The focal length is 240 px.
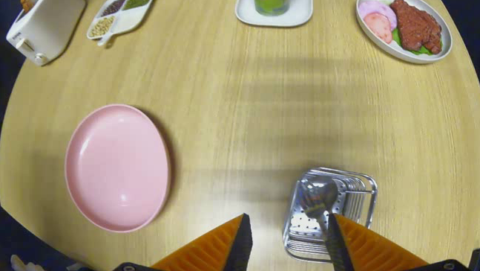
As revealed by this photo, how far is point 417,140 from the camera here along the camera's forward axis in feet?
0.921

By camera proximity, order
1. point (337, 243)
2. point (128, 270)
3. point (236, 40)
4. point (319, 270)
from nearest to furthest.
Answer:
point (128, 270) < point (337, 243) < point (319, 270) < point (236, 40)

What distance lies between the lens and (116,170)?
0.336 meters

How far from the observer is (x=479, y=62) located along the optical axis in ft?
1.539

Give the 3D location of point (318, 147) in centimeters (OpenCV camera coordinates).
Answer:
(10.2, 1.8, 30.6)

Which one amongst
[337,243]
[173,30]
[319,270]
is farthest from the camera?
[173,30]

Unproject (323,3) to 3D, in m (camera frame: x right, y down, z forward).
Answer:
(0.145, -0.283, 0.371)

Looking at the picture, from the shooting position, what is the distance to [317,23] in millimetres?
359

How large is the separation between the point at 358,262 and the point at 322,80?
30.2cm

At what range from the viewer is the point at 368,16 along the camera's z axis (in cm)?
32.2

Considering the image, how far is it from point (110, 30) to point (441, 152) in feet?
2.148

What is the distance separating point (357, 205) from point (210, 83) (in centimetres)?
28.5

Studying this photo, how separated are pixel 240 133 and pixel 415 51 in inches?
12.92

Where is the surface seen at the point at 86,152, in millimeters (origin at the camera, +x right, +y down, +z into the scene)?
(-260, 37, 347)

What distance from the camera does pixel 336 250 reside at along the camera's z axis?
0.101 metres

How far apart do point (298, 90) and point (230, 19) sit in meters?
0.204

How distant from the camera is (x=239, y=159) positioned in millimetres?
319

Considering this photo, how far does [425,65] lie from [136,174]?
19.84 inches

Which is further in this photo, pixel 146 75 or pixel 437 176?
pixel 146 75

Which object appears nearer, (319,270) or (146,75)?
(319,270)

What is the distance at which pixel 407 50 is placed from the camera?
0.310 metres

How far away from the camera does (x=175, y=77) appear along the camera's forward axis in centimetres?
37.0

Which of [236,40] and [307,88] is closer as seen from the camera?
[307,88]
